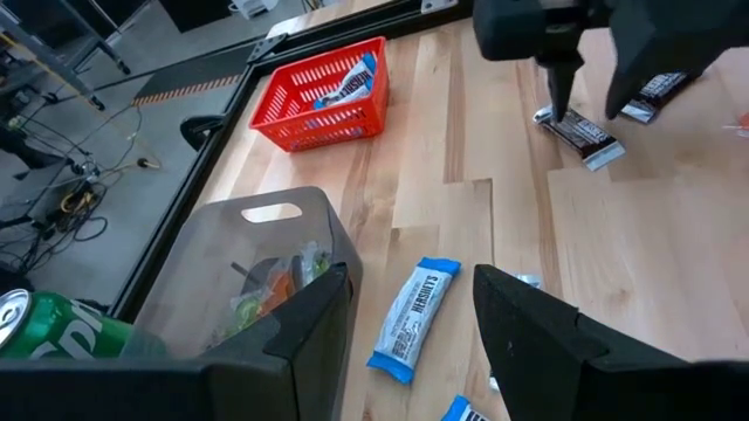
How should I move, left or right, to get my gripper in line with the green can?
left
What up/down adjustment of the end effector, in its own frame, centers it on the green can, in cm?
down by 10.6 centimetres
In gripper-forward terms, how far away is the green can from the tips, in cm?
11.8 centimetres
